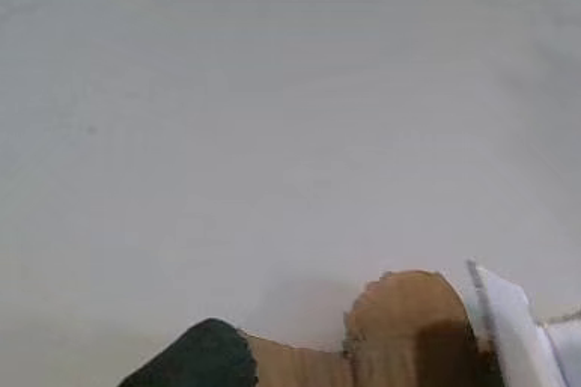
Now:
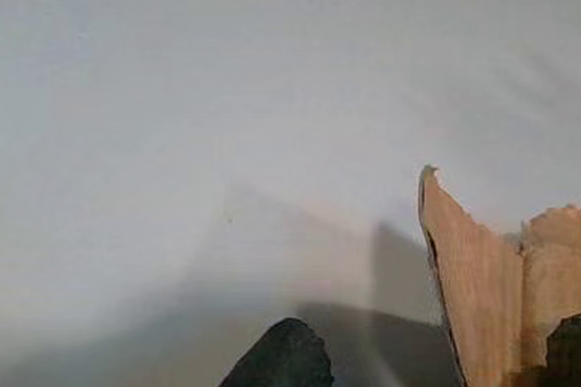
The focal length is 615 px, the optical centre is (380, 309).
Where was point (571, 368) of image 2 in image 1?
on the gripper
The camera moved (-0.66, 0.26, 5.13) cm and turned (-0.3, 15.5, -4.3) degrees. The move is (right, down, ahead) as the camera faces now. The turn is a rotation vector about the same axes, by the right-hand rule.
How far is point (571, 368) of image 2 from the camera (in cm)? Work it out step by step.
Same point in image 1: it moves with the camera, so can't triangulate
Estimated depth ≈ 8.9 cm
